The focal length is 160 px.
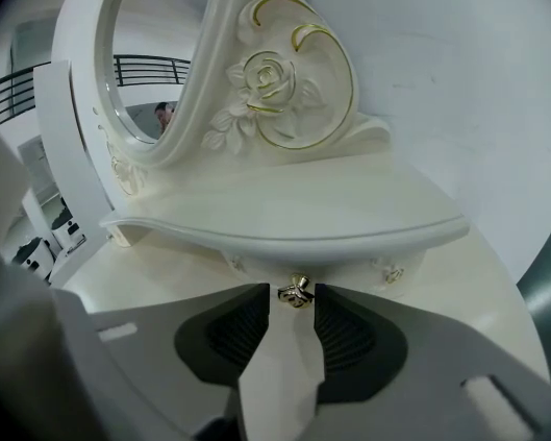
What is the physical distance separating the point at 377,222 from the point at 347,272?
46mm

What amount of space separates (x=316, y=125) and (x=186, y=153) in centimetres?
21.0

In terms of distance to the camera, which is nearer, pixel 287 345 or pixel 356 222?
pixel 356 222

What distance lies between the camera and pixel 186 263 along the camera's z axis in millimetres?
236

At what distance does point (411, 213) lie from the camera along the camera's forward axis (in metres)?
0.063

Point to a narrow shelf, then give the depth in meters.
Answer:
(304,224), 0.083 meters

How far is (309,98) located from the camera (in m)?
0.132

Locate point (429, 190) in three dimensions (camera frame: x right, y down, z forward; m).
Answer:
(0.097, -0.018, 0.072)

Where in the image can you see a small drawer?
(394,273)

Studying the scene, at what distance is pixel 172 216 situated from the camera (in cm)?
15.9

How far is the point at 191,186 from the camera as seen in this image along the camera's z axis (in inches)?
10.20

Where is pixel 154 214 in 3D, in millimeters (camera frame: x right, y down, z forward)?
(-169, -7, 195)

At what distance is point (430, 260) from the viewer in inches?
4.42

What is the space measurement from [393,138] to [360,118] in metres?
0.044

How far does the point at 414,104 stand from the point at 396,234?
0.167m

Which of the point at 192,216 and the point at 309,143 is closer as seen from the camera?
the point at 192,216

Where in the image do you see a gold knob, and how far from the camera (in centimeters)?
(294,293), 10.2 centimeters

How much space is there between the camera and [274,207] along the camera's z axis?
105 mm

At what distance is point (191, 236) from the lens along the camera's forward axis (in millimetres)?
117

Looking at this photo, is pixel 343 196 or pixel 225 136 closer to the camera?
pixel 343 196
